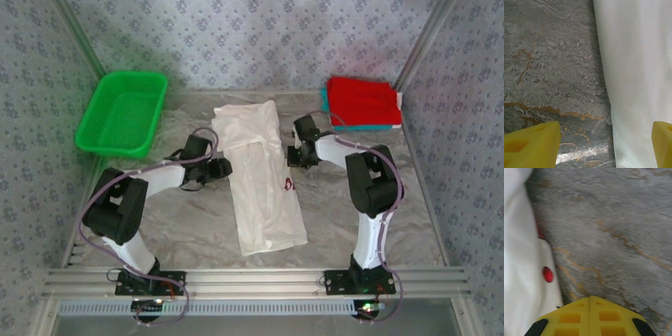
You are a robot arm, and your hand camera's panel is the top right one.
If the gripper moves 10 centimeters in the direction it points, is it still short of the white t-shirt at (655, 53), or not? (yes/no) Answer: no
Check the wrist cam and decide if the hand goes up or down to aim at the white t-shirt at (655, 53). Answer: up
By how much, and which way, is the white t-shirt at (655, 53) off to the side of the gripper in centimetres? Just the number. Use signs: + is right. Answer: +4
